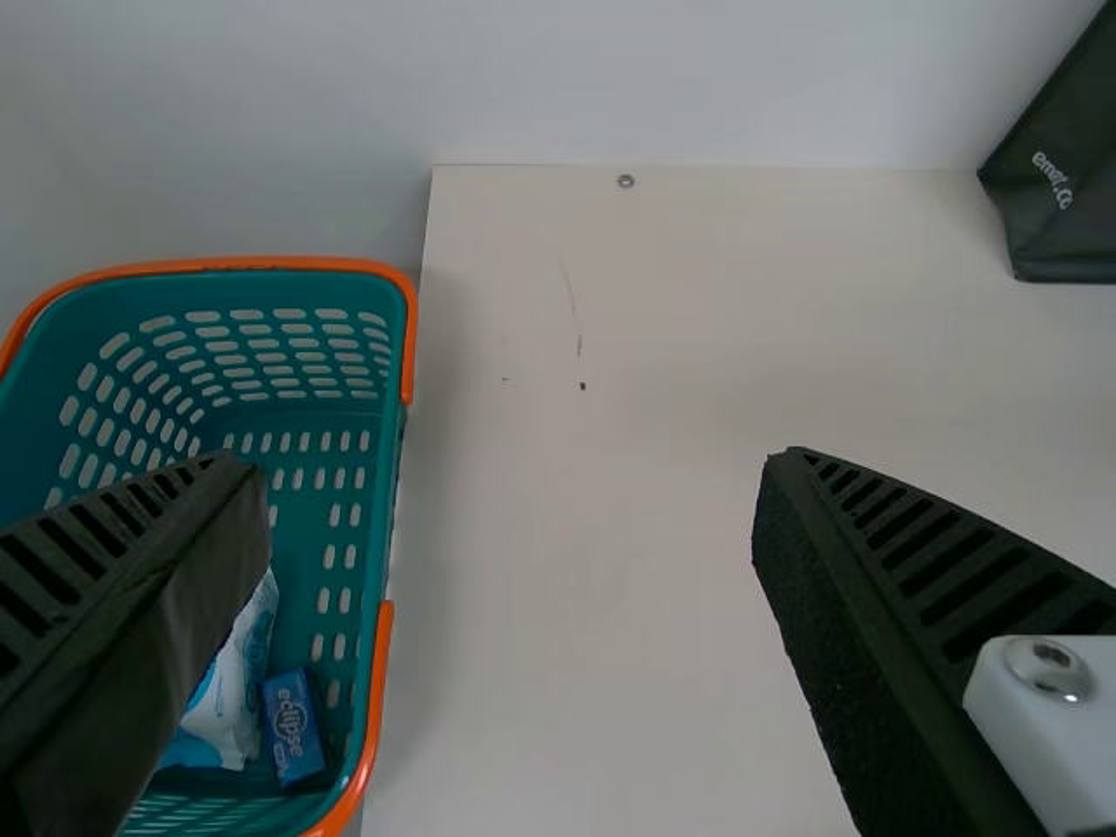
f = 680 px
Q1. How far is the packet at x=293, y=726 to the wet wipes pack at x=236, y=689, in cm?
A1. 5.1

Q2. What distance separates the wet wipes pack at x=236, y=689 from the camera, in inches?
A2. 19.4

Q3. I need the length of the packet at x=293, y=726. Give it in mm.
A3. 77

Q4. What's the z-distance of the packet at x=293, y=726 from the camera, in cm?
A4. 50.4

